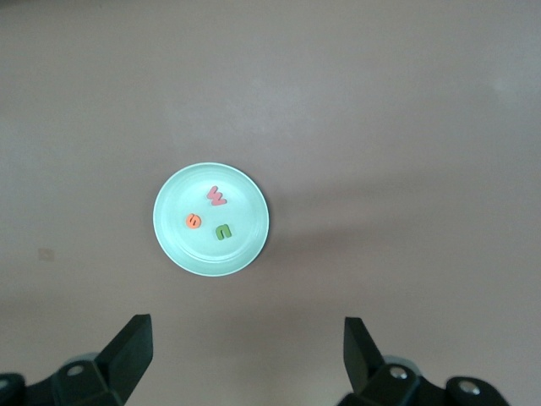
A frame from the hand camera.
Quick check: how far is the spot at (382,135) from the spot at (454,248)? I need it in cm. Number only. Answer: 23.7
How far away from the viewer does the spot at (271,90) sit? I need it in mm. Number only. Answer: 542
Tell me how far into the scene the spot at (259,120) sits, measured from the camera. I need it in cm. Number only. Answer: 55.1
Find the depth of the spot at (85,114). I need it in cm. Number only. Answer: 56.0
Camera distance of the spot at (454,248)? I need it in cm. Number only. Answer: 57.3
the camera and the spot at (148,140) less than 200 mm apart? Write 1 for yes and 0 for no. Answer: 0
